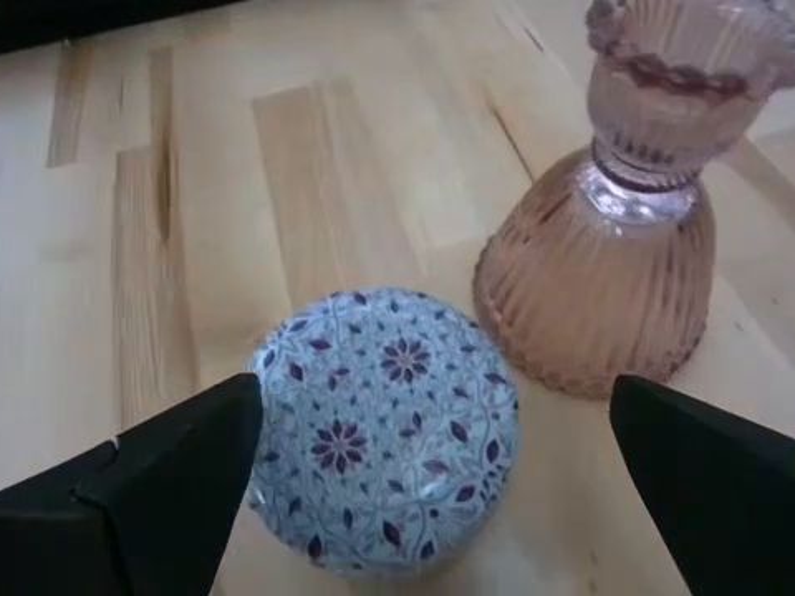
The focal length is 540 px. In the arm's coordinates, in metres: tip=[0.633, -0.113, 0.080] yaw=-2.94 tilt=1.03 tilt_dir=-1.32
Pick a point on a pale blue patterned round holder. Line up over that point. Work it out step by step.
Pale blue patterned round holder: at (388, 447)
Where the gripper would land: (440, 402)
Gap right in the picture: about -0.011 m
Gap up in the picture: about -0.009 m
Picture right, in the arm's axes = (cos(yaw), sin(yaw)) = (cos(-2.94), sin(-2.94)) = (-0.980, -0.200)
Picture up, in the arm's axes = (-sin(yaw), cos(yaw)) = (0.200, -0.980)
Move = gap right * picture right + gap up * picture up = -0.011 * (-0.980, -0.200) + (-0.009) * (0.200, -0.980) = (0.009, 0.011) m
Goal = tip + move = (0.633, -0.113) + (0.009, 0.011) = (0.642, -0.102) m
Distance to move = sqrt(0.009^2 + 0.011^2) = 0.014 m
Lined up before the move (within 0.02 m)? 0.014 < 0.02, so yes
